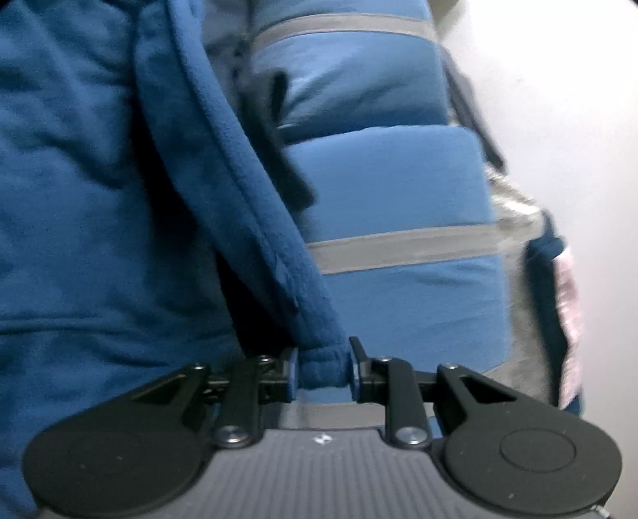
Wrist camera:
Q: At what distance from the camera does point x=573, y=286 appear? I need it in millimeters. A rough figure will do.
A: The depth is 392 millimeters.
Q: how far away is point x=500, y=320 from the camera in this shot
I need it in millimeters. A rough figure will do.
A: Estimated at 382 millimeters.
Q: Depth reading at point x=560, y=393? I need it in millimeters. A rough figure will do.
A: Looks like 389 millimeters.
Q: At what distance from the camera does point x=359, y=333 appear? I need it in millimeters. A rough figure will do.
A: Around 383 millimeters.
Q: At what distance from the camera does point x=238, y=100 appear? I need it in millimeters. A rough figure will do.
A: About 323 millimeters.
